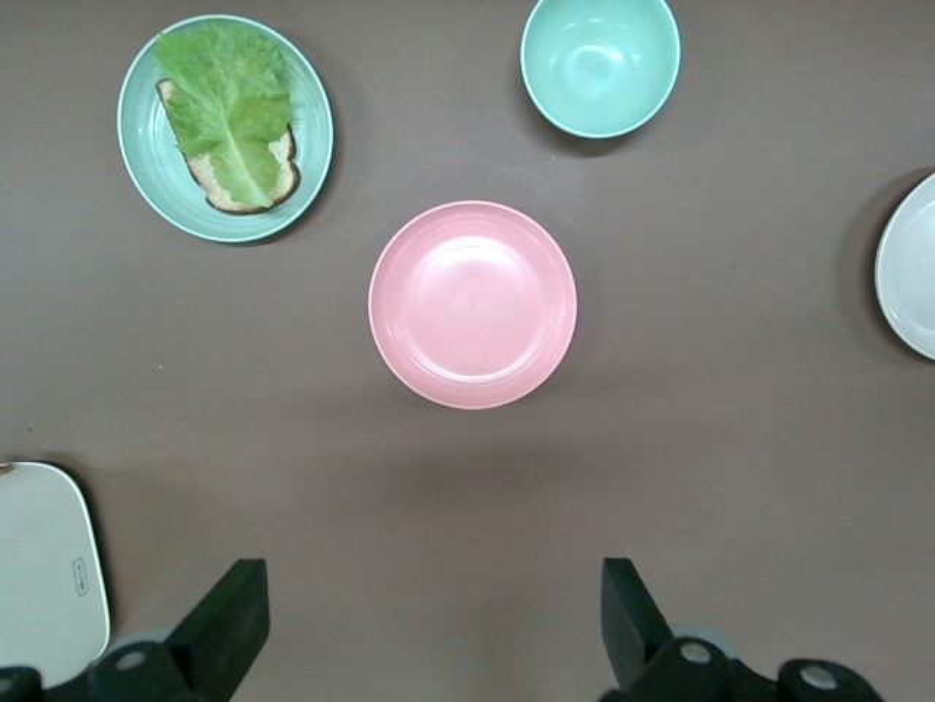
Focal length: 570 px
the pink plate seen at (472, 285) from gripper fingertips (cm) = 41
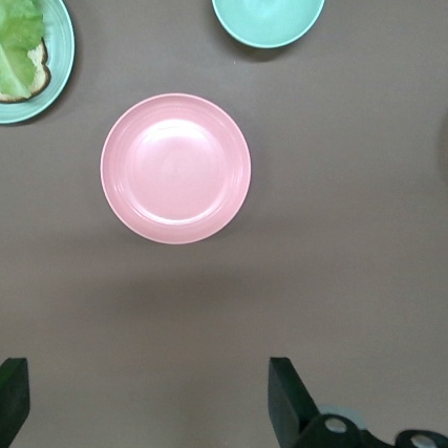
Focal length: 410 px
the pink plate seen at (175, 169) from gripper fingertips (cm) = 41
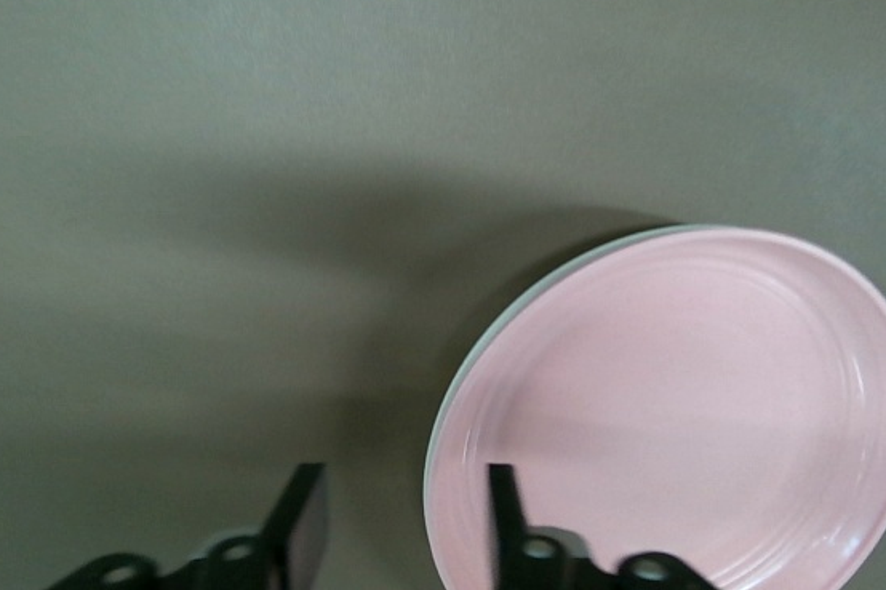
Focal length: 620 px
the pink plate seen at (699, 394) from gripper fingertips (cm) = 14
